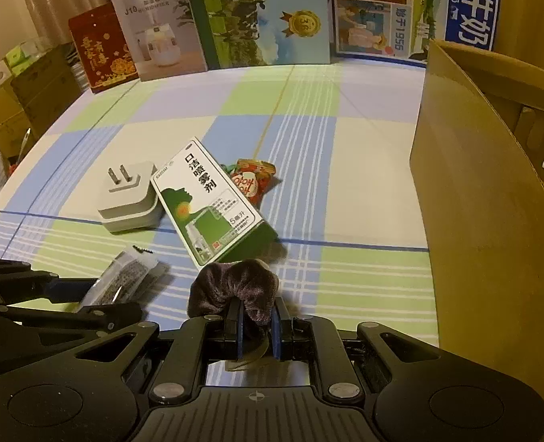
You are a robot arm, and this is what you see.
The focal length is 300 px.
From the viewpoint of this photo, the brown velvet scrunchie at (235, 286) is 5.4 inches away.
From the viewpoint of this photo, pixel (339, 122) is 12.5 inches away.
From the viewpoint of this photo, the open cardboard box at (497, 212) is 4.1 inches away.
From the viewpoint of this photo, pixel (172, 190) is 9.0 inches away.
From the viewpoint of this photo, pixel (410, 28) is 14.1 inches away.
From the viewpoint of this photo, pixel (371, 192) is 9.8 inches away.
